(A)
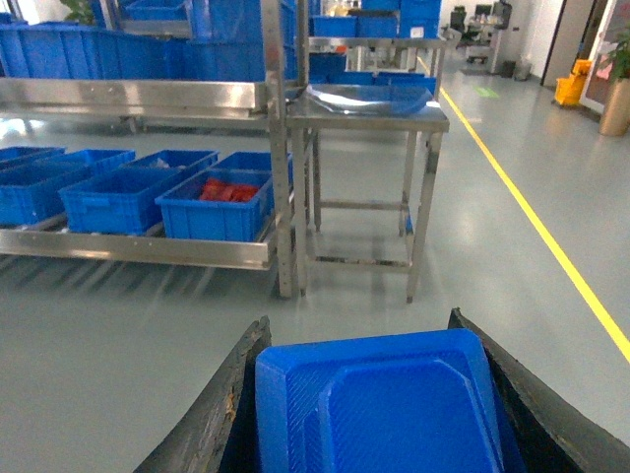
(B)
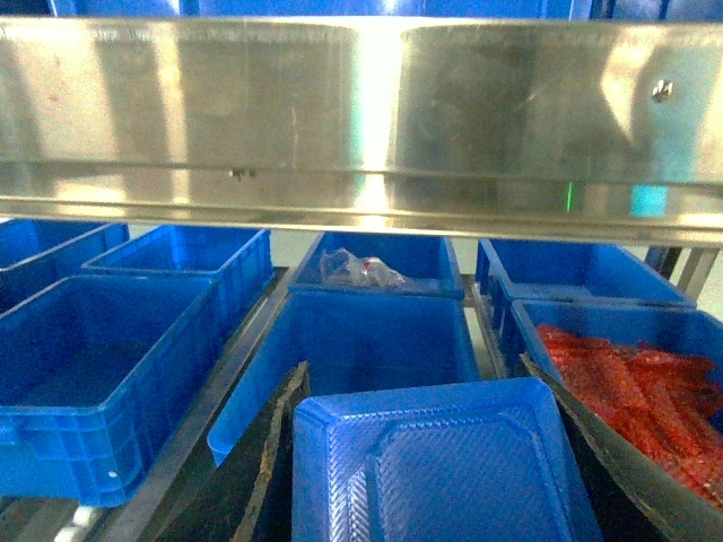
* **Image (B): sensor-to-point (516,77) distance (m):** 0.19
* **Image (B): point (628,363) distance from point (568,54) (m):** 0.71
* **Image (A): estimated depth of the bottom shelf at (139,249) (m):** 1.49
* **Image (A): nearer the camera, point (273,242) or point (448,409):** point (448,409)
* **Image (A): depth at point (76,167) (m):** 1.97
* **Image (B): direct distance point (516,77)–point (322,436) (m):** 0.17
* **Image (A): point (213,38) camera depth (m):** 1.54
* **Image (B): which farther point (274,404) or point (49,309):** point (49,309)
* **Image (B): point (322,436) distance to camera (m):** 0.08
